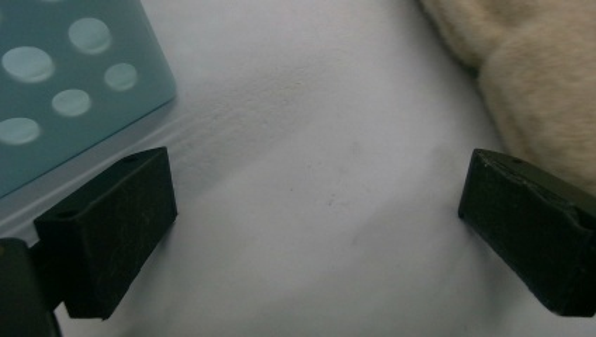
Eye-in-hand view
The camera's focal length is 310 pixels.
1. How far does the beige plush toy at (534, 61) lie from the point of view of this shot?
9.4 cm
